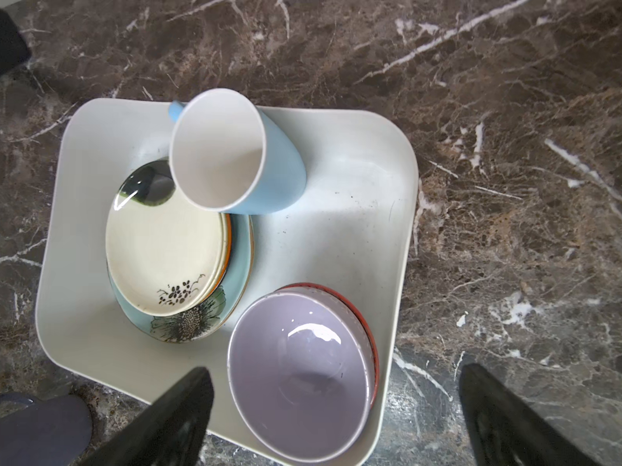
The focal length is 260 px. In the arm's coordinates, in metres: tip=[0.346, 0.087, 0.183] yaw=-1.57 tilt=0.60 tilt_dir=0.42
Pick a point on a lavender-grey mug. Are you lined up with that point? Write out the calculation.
Lavender-grey mug: pixel (32, 423)
Where the gripper would land if lowered vertically: (380, 299)
Offset right in the image: about -0.398 m
Offset up in the image: about -0.142 m
Image right, in the arm's axes = (cos(yaw), sin(yaw)) = (cos(-1.57), sin(-1.57)) = (0.001, -1.000)
Image up, in the arm's axes = (-sin(yaw), cos(yaw)) = (1.000, 0.001)
Move = offset right * image right + offset up * image up = -0.398 * (0.001, -1.000) + (-0.142) * (1.000, 0.001) = (-0.142, 0.398) m
Target = tip + move = (0.346, 0.087) + (-0.142, 0.398) = (0.204, 0.485) m
Length of the move = sqrt((-0.142)^2 + 0.398^2) = 0.423 m
Lined up (within 0.02 m)? 0.423 >= 0.02, so no
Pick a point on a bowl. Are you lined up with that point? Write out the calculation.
Bowl: pixel (299, 375)
Where the gripper would land if lowered vertically: (380, 299)
Offset right in the image: about -0.063 m
Offset up in the image: about -0.054 m
Image right, in the arm's axes = (cos(yaw), sin(yaw)) = (cos(-1.57), sin(-1.57)) = (0.001, -1.000)
Image up, in the arm's axes = (-sin(yaw), cos(yaw)) = (1.000, 0.001)
Move = offset right * image right + offset up * image up = -0.063 * (0.001, -1.000) + (-0.054) * (1.000, 0.001) = (-0.054, 0.063) m
Target = tip + move = (0.346, 0.087) + (-0.054, 0.063) = (0.292, 0.150) m
Length of the move = sqrt((-0.054)^2 + 0.063^2) = 0.083 m
Lined up (within 0.02 m)? 0.083 >= 0.02, so no
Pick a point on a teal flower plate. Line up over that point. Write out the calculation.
Teal flower plate: pixel (189, 322)
Where the gripper would land if lowered vertically: (380, 299)
Offset right in the image: about -0.212 m
Offset up in the image: about -0.031 m
Image right, in the arm's axes = (cos(yaw), sin(yaw)) = (cos(-1.57), sin(-1.57)) = (0.001, -1.000)
Image up, in the arm's axes = (-sin(yaw), cos(yaw)) = (1.000, 0.001)
Move = offset right * image right + offset up * image up = -0.212 * (0.001, -1.000) + (-0.031) * (1.000, 0.001) = (-0.031, 0.212) m
Target = tip + move = (0.346, 0.087) + (-0.031, 0.212) = (0.315, 0.299) m
Length of the move = sqrt((-0.031)^2 + 0.212^2) = 0.214 m
Lined up already (within 0.02 m)? 0.214 >= 0.02, so no
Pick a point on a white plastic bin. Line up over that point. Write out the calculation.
White plastic bin: pixel (84, 258)
Where the gripper would land if lowered vertically: (380, 299)
Offset right in the image: about -0.329 m
Offset up in the image: about 0.037 m
Image right, in the arm's axes = (cos(yaw), sin(yaw)) = (cos(-1.57), sin(-1.57)) = (0.001, -1.000)
Image up, in the arm's axes = (-sin(yaw), cos(yaw)) = (1.000, 0.001)
Move = offset right * image right + offset up * image up = -0.329 * (0.001, -1.000) + 0.037 * (1.000, 0.001) = (0.037, 0.329) m
Target = tip + move = (0.346, 0.087) + (0.037, 0.329) = (0.383, 0.416) m
Length of the move = sqrt(0.037^2 + 0.329^2) = 0.331 m
Lined up already (within 0.02 m)? 0.331 >= 0.02, so no
